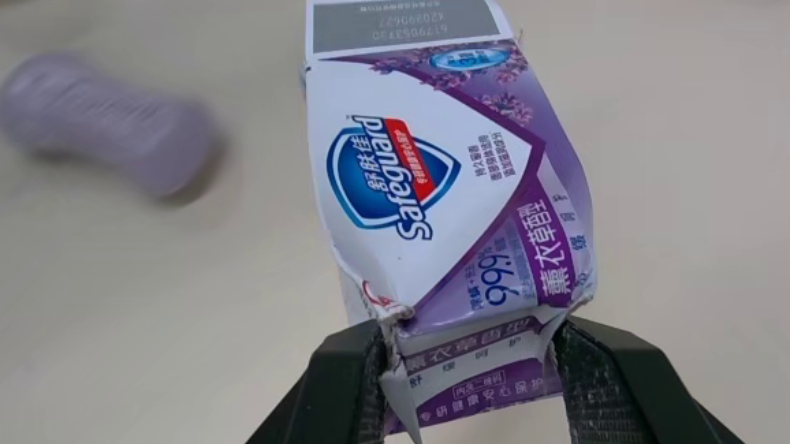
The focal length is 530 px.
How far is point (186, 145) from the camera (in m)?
0.202
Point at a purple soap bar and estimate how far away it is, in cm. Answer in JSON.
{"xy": [58, 104], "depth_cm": 20.2}
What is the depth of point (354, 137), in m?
0.113
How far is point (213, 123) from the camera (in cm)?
22.4
